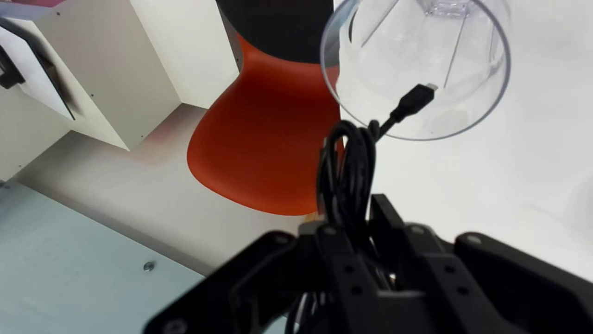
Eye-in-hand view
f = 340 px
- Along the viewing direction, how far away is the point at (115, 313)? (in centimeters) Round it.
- Looks like 86 centimeters.
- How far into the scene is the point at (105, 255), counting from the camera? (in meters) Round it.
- I'd estimate 0.98 meters.
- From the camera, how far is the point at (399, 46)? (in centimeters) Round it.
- It's about 26 centimeters away.
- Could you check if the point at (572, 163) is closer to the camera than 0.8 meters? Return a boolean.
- true
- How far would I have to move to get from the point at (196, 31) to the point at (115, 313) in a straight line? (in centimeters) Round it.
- Straight line: 79 centimeters.
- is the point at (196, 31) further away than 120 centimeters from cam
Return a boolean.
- false
